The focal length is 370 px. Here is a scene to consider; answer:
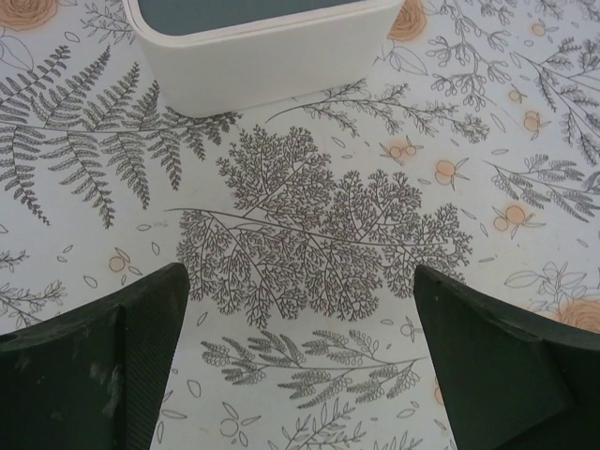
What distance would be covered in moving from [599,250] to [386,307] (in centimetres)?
13.3

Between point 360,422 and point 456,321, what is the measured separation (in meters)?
0.093

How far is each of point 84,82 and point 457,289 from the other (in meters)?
0.209

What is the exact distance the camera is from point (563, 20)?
0.243m

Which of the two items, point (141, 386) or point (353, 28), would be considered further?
point (353, 28)

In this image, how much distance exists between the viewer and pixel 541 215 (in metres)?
0.211

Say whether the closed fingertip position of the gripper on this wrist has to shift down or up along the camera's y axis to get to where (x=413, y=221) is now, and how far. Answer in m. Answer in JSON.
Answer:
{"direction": "up", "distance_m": 0.021}

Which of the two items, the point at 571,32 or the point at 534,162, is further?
the point at 571,32

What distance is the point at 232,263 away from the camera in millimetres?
186

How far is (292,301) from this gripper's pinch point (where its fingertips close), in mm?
41

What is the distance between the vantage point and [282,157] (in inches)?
7.90

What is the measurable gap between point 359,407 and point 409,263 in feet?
0.251

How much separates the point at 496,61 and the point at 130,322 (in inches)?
9.95

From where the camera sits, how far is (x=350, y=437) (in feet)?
0.574

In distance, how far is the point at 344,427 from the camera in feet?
0.576

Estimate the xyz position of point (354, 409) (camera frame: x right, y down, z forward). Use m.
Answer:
(0.029, 0.089, 0.178)

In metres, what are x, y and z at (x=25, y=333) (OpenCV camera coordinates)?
(-0.055, 0.022, 0.074)

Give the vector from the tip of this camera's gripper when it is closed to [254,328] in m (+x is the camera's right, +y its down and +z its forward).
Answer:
(-0.022, 0.032, 0.031)

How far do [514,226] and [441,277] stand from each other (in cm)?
10.8

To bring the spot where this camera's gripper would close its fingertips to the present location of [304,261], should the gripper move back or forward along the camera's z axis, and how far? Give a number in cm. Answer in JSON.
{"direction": "forward", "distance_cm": 4.1}

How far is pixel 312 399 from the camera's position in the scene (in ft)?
0.580

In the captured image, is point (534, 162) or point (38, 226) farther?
point (534, 162)

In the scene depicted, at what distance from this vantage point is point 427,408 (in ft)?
0.596

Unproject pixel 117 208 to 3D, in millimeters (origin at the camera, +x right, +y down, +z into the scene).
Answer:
(-91, -9, 186)

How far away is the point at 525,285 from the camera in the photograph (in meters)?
0.201

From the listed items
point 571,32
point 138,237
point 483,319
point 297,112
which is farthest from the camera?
point 571,32

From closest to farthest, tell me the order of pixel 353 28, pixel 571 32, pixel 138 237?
pixel 353 28, pixel 138 237, pixel 571 32
